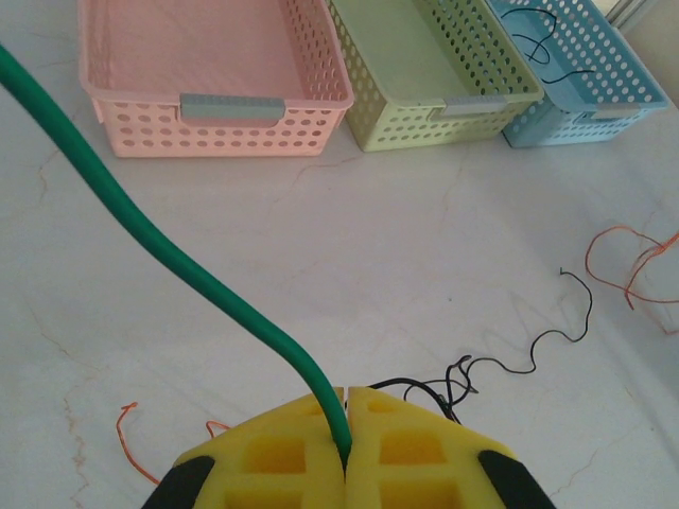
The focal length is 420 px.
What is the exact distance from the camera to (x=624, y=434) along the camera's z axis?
387mm

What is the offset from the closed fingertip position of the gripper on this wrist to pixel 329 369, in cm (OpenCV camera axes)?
(-1.0, 5.8, 24.0)

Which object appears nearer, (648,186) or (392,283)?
(392,283)

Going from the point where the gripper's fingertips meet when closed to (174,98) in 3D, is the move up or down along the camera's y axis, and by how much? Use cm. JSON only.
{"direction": "up", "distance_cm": 15.0}

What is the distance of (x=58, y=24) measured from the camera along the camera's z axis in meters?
0.41

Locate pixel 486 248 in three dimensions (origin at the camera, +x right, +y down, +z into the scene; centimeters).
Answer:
(15.4, -0.6, 43.9)

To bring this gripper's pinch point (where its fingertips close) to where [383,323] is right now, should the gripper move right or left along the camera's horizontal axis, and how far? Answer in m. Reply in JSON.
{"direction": "right", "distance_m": 0.036}

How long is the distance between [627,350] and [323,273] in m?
0.33

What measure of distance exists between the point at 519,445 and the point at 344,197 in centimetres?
27.2

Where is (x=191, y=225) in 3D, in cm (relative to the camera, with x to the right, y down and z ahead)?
(-12.6, -2.4, 35.4)

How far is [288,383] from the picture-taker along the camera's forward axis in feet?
1.05

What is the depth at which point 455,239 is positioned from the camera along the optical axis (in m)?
0.43

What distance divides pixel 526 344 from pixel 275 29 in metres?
0.45

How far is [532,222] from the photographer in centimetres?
47.8

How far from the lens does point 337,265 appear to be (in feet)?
1.24

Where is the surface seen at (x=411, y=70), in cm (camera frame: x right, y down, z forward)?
(9.1, -23.5, 53.2)

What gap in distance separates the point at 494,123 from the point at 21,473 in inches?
20.53

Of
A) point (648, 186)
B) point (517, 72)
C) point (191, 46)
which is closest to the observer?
point (191, 46)

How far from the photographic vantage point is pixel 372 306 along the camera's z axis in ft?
1.21

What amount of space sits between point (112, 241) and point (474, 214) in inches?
13.90

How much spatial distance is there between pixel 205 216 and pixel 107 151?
0.340 ft

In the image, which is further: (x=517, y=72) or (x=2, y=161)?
(x=517, y=72)

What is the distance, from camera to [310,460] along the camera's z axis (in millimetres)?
63

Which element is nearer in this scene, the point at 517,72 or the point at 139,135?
the point at 139,135

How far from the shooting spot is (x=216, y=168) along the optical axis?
0.39 meters

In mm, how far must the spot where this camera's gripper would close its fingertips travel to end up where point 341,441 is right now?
26

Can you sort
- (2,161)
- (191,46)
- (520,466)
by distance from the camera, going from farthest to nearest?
(191,46) → (2,161) → (520,466)
